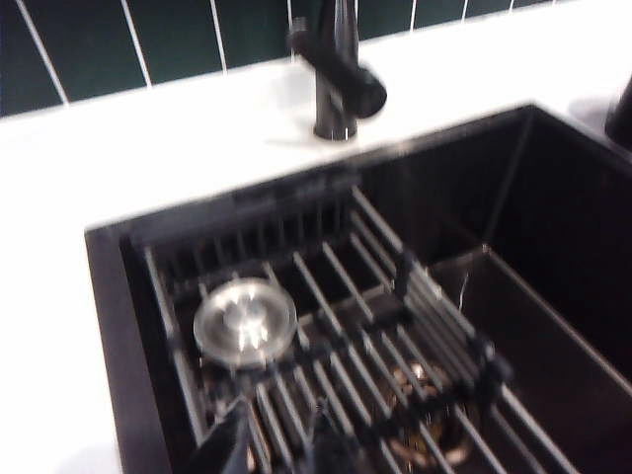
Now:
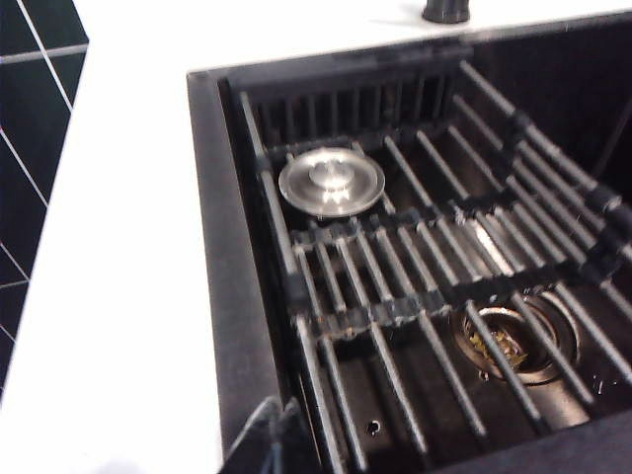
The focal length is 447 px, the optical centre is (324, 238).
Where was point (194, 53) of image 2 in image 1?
[91, 199]
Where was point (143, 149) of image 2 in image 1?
[49, 343]
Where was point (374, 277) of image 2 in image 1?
[295, 428]
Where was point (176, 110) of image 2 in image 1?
[79, 283]
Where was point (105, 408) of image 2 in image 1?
out of view
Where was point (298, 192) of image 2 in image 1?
[214, 339]
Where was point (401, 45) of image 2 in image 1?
[297, 176]
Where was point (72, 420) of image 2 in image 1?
out of view
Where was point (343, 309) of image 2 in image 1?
[268, 470]
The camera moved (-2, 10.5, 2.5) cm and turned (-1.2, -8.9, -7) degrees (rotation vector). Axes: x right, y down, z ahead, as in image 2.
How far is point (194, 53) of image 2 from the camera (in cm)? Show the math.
Same point in image 1: (91, 199)
Lens distortion: small
Without the rotation = (91, 199) rotated by (1.2, 8.9, 7) degrees = (179, 170)
Disparity in y = 170 - 53 = 117 px
Pixels from centre = 170 - 238 = -68 px
Depth = (focal length * move down - pixels from centre * move ahead) / disparity = (447 * 10.5 - (-68) * 2.5) / 117 = (4693.5 - (-170)) / 117 = 4863.5 / 117 = 41.6 cm
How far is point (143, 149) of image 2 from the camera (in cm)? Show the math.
Same point in image 1: (49, 343)
Lens distortion: small
Without the rotation = (49, 343) rotated by (1.2, 8.9, 7) degrees = (129, 298)
Disparity in y = 298 - 149 = 149 px
Pixels from centre = 298 - 238 = 60 px
Depth = (focal length * move down - pixels from centre * move ahead) / disparity = (447 * 10.5 - 60 * 2.5) / 149 = (4693.5 - 150) / 149 = 4543.5 / 149 = 30.5 cm
